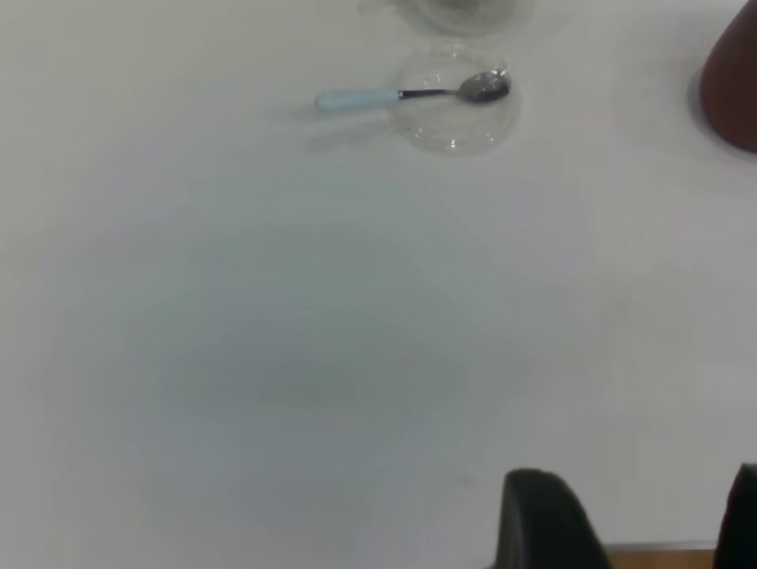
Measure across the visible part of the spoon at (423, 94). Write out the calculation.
Actual span ≈ 13.4 cm
Edges: (317, 108), (511, 83)
Span in pixels = sqrt((511 - 317)^2 + (108 - 83)^2) = 196 px
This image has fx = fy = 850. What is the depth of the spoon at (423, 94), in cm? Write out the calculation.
Depth = focal length * actual span / span in pixels = 850 * 13.4 / 196 = 58.1 cm
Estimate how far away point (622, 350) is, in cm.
50.7
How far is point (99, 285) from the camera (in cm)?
52.1
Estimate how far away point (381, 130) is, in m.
0.573
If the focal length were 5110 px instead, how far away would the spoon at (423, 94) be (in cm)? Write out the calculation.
Depth = focal length * actual span / span in pixels = 5110 * 13.4 / 196 = 349.4 cm
